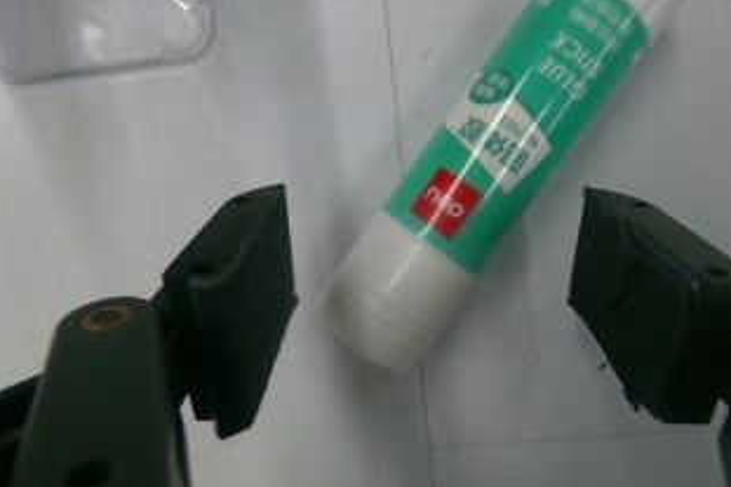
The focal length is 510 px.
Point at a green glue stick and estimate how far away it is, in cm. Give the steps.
Location: (574, 43)
Opposite edges: (447, 117), (540, 184)
Apparent size = √((540 − 447)² + (184 − 117)²) = 115 px
Actual size ≈ 2.3 cm
Depth = focal length × actual size / apparent size = 510 × 2.3 / 115 = 10.2 cm
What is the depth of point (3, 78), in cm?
12.8
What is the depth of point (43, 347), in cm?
13.5
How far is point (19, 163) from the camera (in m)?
0.131
